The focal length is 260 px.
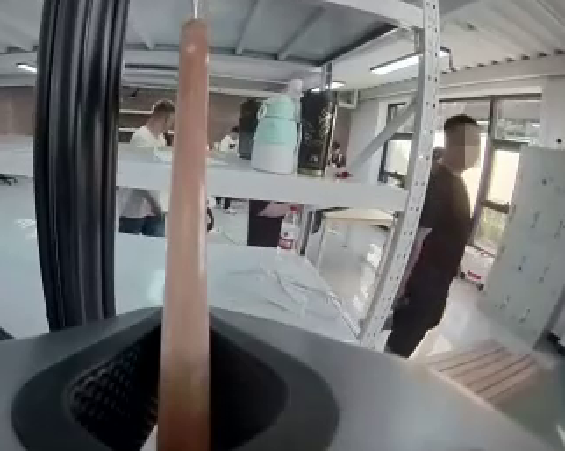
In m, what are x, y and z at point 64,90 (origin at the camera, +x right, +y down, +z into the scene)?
(-0.100, -0.063, 0.086)

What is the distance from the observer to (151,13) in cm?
51.2

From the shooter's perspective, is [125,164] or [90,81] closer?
[90,81]

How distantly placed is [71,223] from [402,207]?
2.135ft

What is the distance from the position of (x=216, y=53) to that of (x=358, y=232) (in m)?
4.524

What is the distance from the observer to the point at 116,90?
0.368 ft

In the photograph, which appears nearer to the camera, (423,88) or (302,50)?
(423,88)

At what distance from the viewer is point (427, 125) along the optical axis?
1.931 feet

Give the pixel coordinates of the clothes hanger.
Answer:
(185, 264)

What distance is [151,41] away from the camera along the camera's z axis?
2.426ft

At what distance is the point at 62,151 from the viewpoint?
97 millimetres

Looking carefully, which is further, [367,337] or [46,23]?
[367,337]

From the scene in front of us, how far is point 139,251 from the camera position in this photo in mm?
974

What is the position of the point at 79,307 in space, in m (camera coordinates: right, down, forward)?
(-0.118, 0.057, 0.130)

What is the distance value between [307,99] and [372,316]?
576mm

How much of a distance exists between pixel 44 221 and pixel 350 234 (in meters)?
4.696

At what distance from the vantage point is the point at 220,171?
48.3 cm

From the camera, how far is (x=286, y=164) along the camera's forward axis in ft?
1.856
